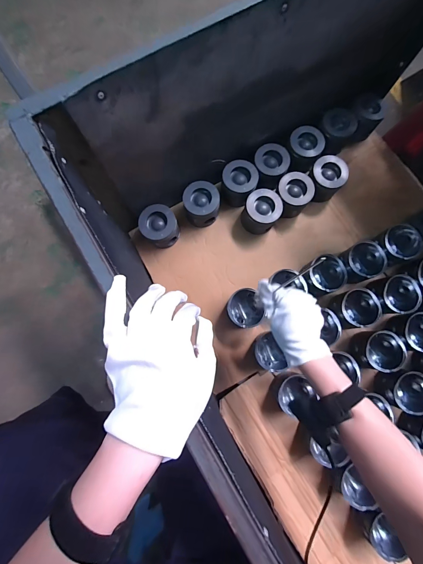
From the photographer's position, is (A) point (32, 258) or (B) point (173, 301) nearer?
(B) point (173, 301)

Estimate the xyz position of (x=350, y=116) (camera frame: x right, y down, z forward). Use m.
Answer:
(0.340, -0.405, 0.687)

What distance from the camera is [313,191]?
65.2cm

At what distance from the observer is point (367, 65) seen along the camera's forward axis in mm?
592

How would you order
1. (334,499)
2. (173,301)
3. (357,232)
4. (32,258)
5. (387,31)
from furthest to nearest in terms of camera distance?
(32,258)
(357,232)
(334,499)
(387,31)
(173,301)

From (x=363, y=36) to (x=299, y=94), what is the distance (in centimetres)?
13.3

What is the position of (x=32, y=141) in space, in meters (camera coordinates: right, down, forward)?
(-0.208, -0.163, 0.326)

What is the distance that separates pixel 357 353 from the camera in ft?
2.071

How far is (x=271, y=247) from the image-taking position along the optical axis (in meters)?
0.697

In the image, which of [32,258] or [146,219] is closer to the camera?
[146,219]

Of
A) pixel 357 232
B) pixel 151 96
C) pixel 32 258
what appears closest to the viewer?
pixel 151 96

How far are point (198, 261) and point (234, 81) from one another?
0.371 metres

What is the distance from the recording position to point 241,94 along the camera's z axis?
482 millimetres

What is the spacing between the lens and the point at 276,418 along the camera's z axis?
2.067 feet

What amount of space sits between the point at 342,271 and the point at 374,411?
336 millimetres

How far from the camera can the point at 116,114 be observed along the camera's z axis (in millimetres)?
394

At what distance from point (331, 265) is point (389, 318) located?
18.9cm

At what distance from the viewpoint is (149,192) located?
0.603 m

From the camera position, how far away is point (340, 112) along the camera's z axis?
26.85 inches

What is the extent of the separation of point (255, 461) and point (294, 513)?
119mm

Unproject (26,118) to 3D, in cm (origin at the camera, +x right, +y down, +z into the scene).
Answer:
(-21.7, -19.2, 33.0)

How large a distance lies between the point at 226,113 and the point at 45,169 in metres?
0.338

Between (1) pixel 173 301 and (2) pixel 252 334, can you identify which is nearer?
(1) pixel 173 301
